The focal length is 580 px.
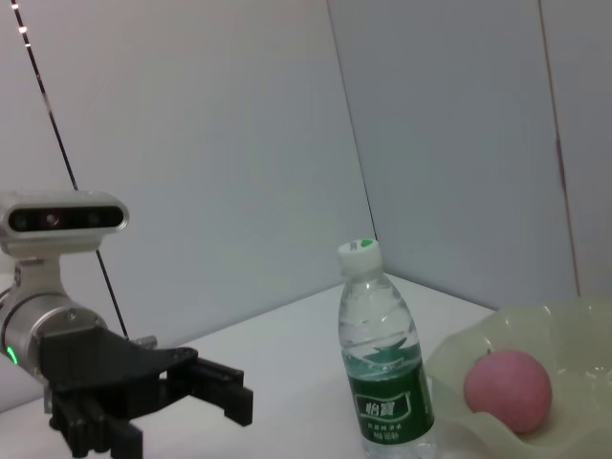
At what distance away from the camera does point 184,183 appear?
0.805 metres

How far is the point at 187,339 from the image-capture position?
83.8 centimetres

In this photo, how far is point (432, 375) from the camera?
0.470 m

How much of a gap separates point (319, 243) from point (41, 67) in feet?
1.472

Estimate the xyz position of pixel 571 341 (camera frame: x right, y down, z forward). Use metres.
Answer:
(0.230, 0.099, 0.520)

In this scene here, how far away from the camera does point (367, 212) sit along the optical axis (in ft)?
3.048

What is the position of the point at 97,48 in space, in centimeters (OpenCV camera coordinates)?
(-27.1, -23.0, 73.6)

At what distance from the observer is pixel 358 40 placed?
0.803m

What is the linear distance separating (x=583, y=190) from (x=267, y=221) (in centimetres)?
46.0

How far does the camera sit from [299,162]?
87.0 cm

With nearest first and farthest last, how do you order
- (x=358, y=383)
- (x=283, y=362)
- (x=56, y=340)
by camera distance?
(x=56, y=340) < (x=358, y=383) < (x=283, y=362)

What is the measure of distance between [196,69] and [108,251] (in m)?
0.274

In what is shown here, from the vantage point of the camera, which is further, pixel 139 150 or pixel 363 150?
pixel 363 150

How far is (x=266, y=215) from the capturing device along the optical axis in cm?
86.1

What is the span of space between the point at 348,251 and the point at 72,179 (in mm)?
475

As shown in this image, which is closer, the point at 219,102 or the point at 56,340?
the point at 56,340

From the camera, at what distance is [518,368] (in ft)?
1.466

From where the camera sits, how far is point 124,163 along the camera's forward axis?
771mm

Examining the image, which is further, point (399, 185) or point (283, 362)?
point (399, 185)

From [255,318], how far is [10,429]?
1.110 feet

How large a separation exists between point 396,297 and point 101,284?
49.2 cm

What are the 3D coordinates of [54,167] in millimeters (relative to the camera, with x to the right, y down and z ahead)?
(-327, -80, 738)

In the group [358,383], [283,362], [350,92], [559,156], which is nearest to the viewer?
[358,383]
